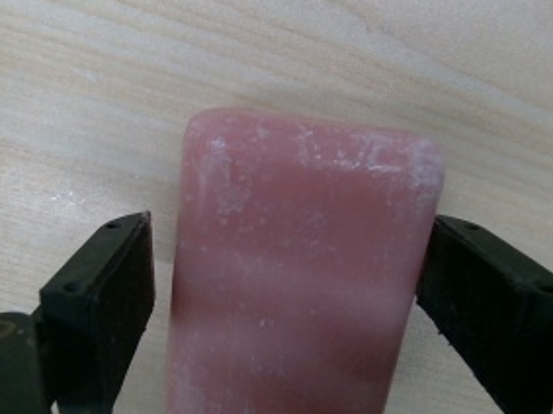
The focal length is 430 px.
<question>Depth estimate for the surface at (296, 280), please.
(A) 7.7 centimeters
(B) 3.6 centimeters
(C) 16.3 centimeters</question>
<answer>A</answer>
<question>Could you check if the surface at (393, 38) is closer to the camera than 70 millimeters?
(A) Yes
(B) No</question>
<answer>B</answer>
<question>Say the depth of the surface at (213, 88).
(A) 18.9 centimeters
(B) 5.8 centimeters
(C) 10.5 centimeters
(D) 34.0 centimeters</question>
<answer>C</answer>
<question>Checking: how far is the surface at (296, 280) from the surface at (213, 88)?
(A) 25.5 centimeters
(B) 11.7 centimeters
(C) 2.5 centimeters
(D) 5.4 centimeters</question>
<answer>D</answer>
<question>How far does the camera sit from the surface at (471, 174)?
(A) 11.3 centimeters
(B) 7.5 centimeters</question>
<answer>A</answer>
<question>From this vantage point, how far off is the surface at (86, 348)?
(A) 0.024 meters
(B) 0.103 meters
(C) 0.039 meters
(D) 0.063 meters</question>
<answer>D</answer>
